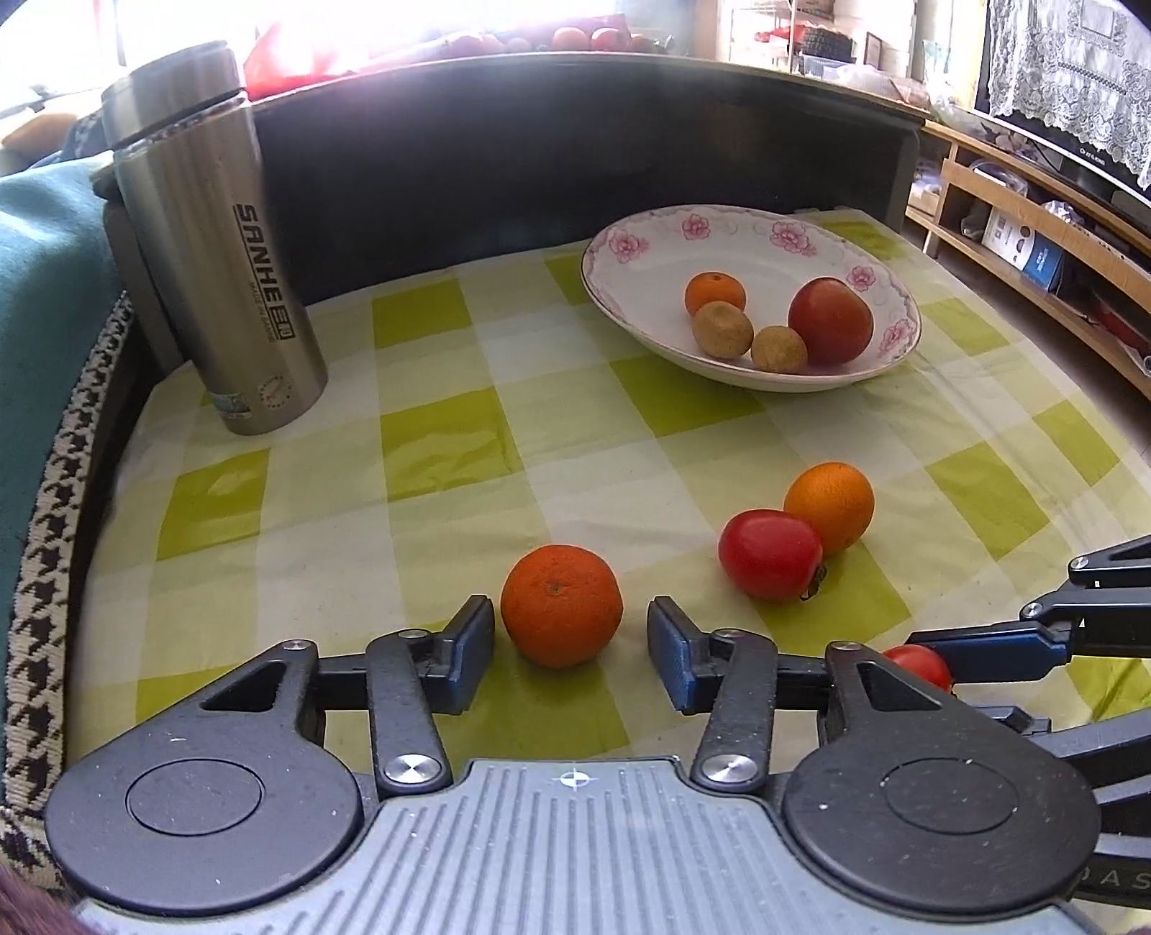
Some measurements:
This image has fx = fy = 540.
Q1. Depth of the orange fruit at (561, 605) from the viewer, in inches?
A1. Estimated at 5.4 inches.

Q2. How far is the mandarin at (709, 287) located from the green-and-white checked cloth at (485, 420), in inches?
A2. Roughly 5.0 inches.

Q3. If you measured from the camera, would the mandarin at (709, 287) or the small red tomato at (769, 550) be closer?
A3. Looks like the small red tomato.

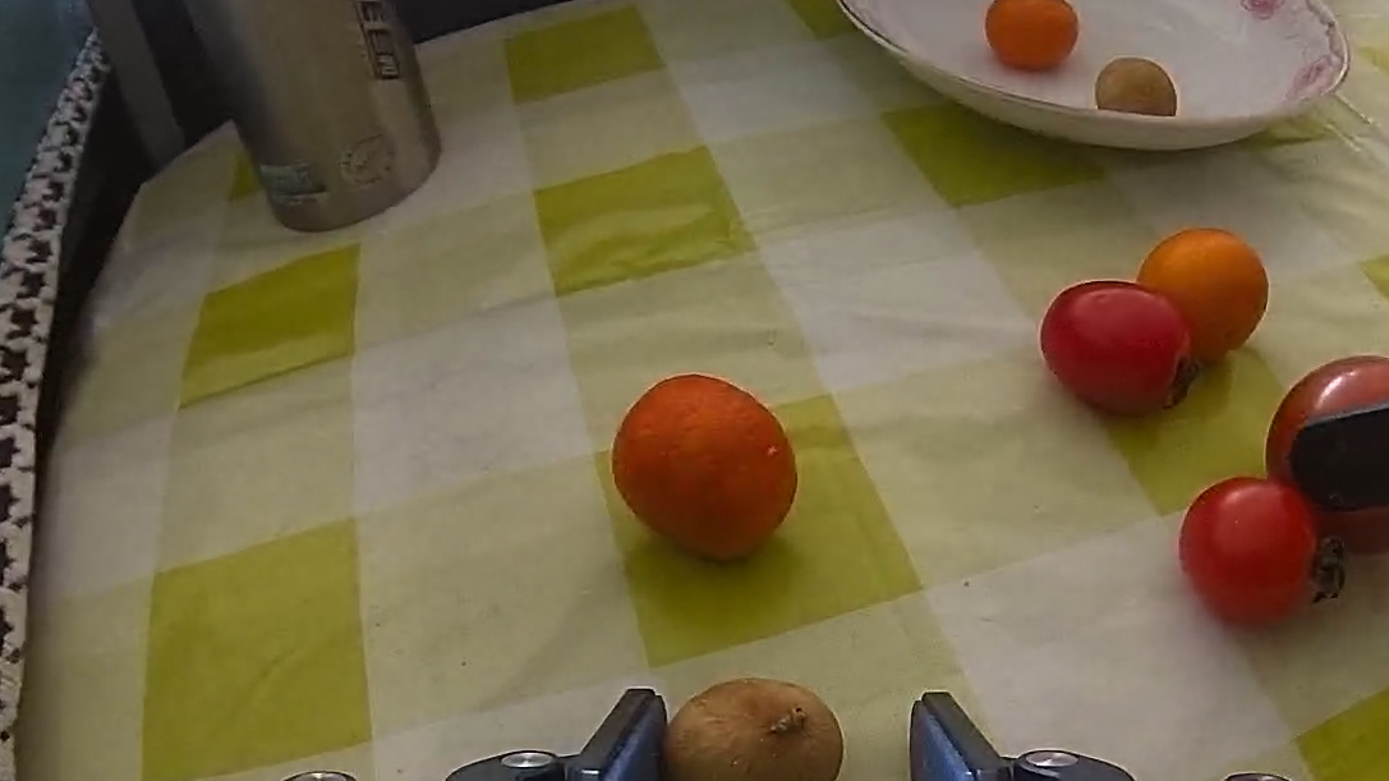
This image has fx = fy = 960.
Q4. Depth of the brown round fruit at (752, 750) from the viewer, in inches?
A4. Estimated at 5.4 inches.

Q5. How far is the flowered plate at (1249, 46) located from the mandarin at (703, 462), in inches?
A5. Roughly 10.9 inches.

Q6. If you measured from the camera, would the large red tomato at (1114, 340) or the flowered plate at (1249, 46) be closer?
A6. Looks like the large red tomato.

